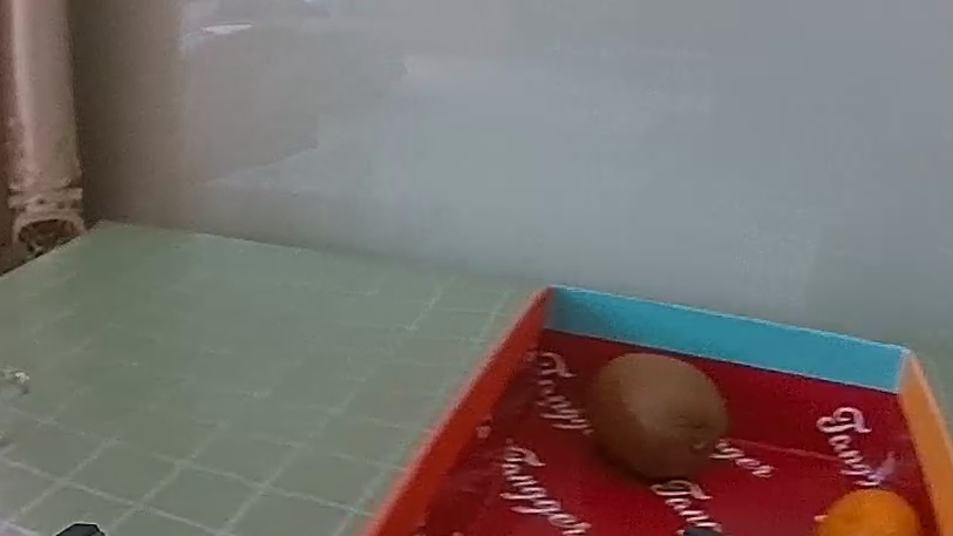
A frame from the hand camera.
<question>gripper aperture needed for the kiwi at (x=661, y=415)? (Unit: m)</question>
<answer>Roughly 0.056 m</answer>
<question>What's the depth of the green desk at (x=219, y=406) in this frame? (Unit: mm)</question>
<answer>Roughly 381 mm</answer>
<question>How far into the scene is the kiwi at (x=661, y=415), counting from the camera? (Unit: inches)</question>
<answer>Roughly 12.5 in</answer>
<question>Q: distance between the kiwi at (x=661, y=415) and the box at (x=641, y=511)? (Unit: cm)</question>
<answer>Roughly 3.7 cm</answer>
